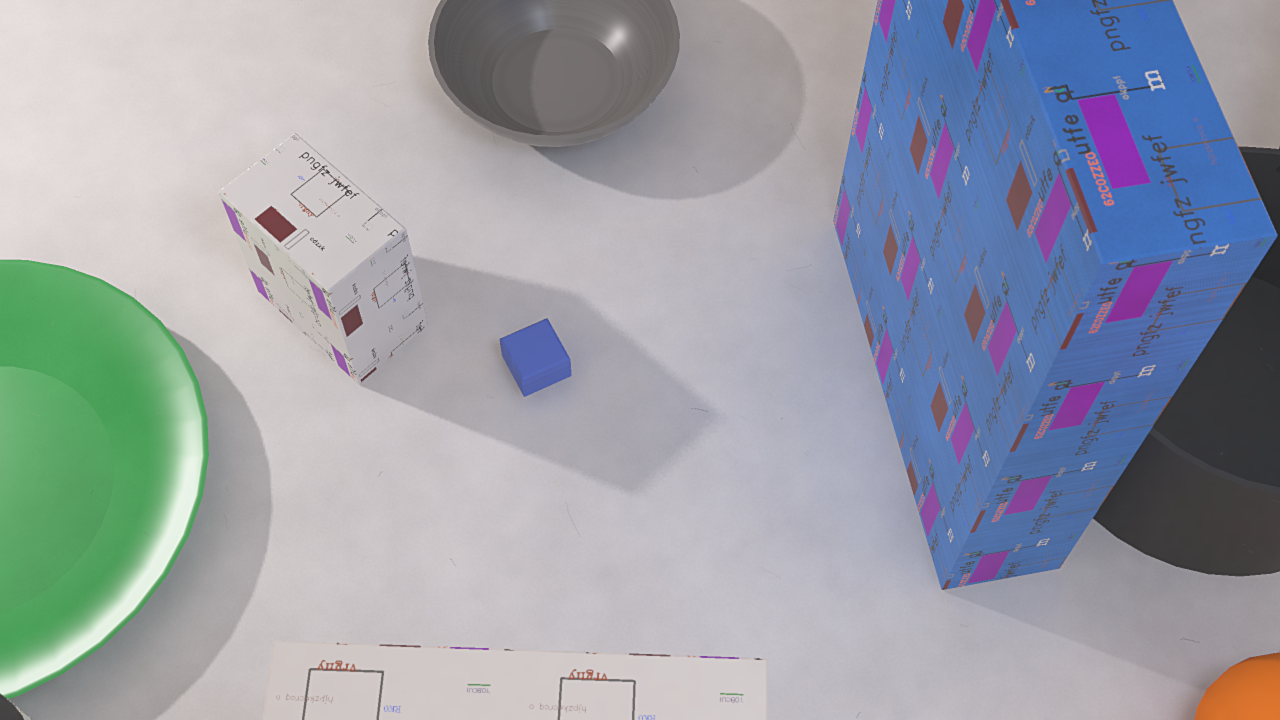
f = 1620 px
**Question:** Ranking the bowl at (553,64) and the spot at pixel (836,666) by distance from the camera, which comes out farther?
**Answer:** The bowl at (553,64), it's more distant.

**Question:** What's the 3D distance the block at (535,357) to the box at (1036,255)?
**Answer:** roughly 11.4 inches

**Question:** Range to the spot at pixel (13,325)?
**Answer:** It's roughly 30.3 inches from the lens.

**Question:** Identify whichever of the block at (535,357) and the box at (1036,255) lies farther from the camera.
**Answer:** That would be the block.

